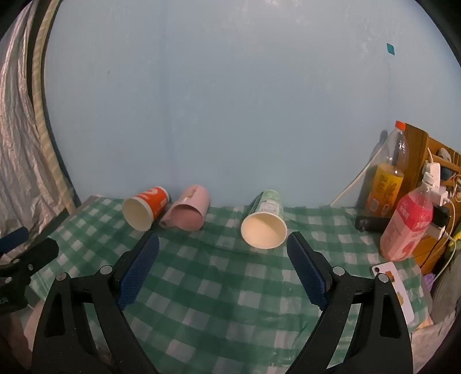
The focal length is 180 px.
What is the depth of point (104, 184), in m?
0.50
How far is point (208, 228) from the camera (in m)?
0.39
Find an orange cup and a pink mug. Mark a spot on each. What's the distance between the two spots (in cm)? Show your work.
Orange cup: at (140, 209), depth ~ 35.7 cm
Pink mug: at (186, 213), depth ~ 40.2 cm
Offset in the image plane ~ 9.8 cm
Depth offset = 40.2 - 35.7 = 4.5 cm
Straight-line distance = sqrt(offset in the image plane**2 + depth offset**2) = sqrt(9.8**2 + 4.5**2) = 10.8 cm
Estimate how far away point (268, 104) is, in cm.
33.7
